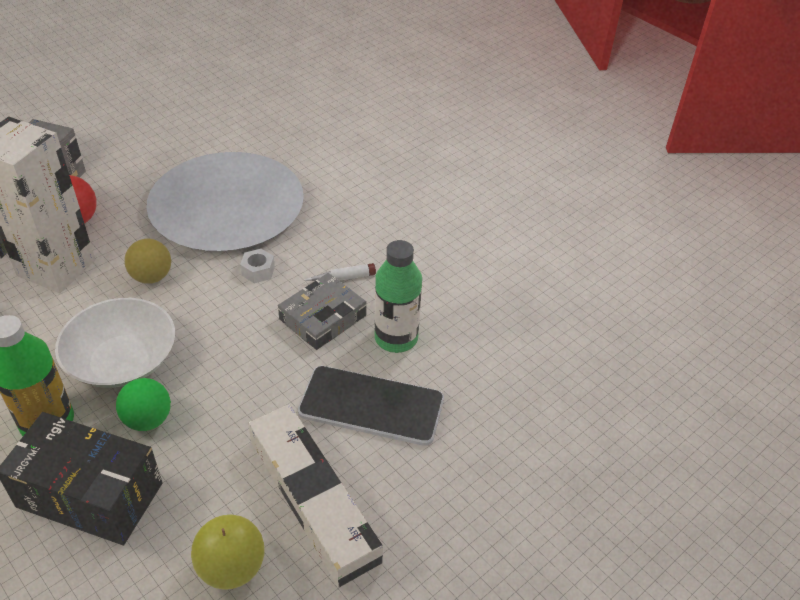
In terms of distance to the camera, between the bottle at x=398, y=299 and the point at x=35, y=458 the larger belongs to the bottle at x=398, y=299.
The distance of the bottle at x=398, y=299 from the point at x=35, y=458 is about 40 cm.
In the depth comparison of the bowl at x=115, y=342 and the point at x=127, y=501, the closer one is the point at x=127, y=501.
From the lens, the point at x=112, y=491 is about 80 cm away.
